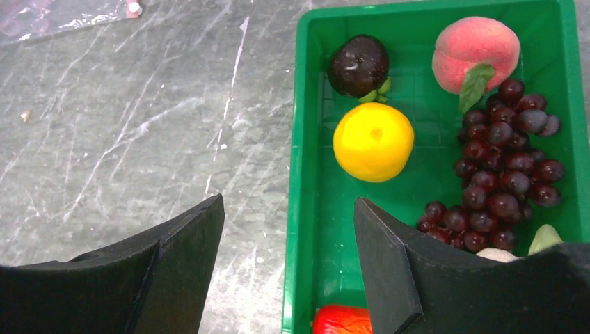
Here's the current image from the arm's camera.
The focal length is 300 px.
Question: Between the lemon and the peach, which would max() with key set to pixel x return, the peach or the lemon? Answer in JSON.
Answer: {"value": "the peach"}

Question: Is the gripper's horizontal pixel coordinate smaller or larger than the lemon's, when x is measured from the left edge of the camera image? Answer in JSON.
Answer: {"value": "smaller"}

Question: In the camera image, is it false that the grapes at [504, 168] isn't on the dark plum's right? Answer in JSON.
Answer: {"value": "yes"}

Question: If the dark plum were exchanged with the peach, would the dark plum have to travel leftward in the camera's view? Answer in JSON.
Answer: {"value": "no"}

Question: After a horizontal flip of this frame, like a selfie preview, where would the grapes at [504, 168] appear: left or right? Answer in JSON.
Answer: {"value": "left"}

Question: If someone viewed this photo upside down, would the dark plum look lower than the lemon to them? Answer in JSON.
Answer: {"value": "yes"}

